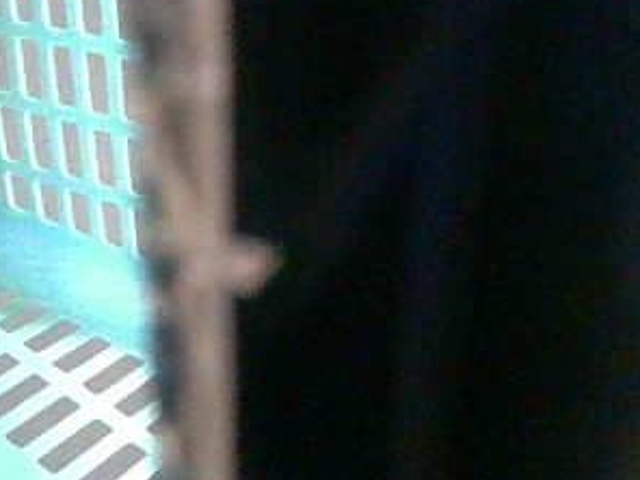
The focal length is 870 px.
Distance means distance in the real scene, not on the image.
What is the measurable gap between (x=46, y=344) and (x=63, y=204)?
54 millimetres

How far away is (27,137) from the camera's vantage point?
1.015 ft

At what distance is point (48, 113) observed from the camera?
30.0 cm

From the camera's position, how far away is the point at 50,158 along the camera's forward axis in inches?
12.17

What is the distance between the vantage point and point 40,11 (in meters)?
0.28

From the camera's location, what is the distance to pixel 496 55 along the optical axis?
0.07m

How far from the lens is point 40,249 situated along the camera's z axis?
0.33 meters

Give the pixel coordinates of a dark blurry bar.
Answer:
[478, 176]

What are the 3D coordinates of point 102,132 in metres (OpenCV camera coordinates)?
(-0.073, -0.036, 0.294)

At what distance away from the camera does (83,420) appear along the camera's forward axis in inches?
10.43

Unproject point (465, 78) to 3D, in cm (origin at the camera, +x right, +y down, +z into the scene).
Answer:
(1.2, -1.3, 7.0)

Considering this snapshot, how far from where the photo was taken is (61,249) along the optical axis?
324 millimetres
